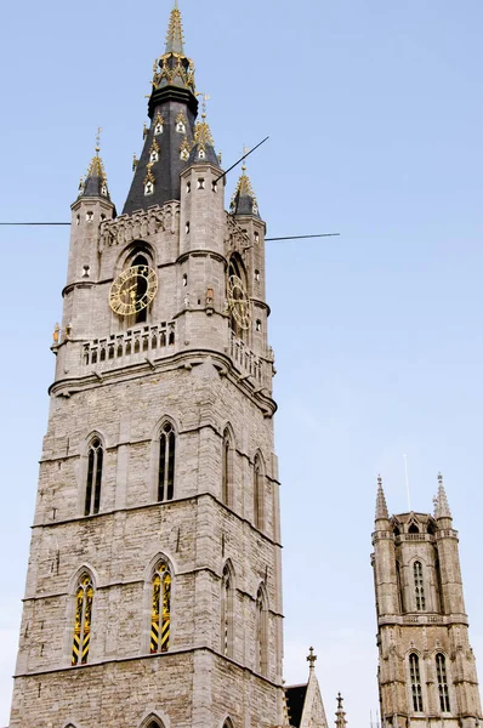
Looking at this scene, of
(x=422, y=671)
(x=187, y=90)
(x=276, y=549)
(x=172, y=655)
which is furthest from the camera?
(x=422, y=671)

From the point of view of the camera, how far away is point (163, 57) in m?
51.7

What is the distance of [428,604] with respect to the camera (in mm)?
71875

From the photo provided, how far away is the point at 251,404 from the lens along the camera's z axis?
42.3 meters

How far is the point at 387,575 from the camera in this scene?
72.3 metres

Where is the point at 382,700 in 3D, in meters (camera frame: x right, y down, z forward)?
(8.37, 19.94, 68.62)

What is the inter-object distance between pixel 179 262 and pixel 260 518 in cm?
975

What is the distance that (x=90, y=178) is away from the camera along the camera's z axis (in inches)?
1827

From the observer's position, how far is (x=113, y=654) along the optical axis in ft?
116

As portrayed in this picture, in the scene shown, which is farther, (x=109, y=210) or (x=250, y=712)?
(x=109, y=210)

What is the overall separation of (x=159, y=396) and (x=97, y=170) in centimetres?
1171

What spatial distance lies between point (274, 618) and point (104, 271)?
47.3 ft

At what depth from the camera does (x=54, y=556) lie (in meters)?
38.3

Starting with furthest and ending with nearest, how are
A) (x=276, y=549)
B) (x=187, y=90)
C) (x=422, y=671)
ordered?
(x=422, y=671) > (x=187, y=90) > (x=276, y=549)

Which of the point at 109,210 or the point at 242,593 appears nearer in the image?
the point at 242,593

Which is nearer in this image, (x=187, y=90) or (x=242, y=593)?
(x=242, y=593)

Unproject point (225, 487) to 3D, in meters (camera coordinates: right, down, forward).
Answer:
(-0.55, 4.13, 38.84)

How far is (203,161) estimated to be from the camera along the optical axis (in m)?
43.8

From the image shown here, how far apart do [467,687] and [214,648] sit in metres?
38.4

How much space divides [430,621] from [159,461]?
3766cm

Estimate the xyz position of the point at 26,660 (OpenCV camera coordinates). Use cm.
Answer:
(-684, 942, 3678)

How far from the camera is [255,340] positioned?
44594 millimetres

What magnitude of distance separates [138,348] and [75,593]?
8991 mm
